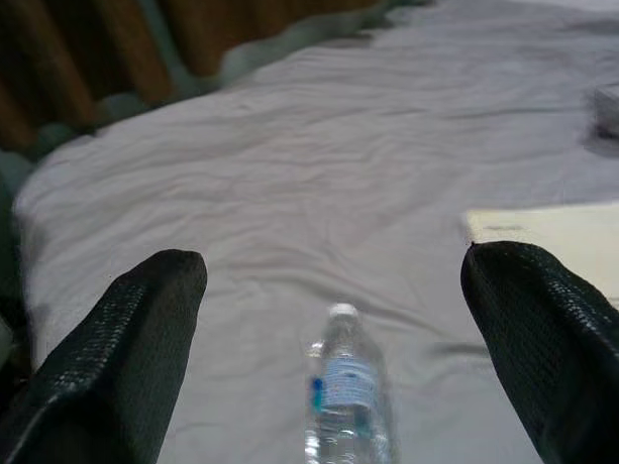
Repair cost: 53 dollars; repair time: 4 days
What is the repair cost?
The repair cost is 53 dollars.
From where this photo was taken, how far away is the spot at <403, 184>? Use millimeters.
597
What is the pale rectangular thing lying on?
It is lying on a wrinkled, light grey or white cloth.
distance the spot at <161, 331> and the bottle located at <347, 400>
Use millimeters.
279
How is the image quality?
The photo is dim, soft and somewhat blurry.
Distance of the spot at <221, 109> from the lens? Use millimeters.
888
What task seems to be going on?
The gripper seems to be open and moving in to pick up a clear plastic bottle.
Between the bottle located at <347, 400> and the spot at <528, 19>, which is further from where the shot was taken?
spot at <528, 19>
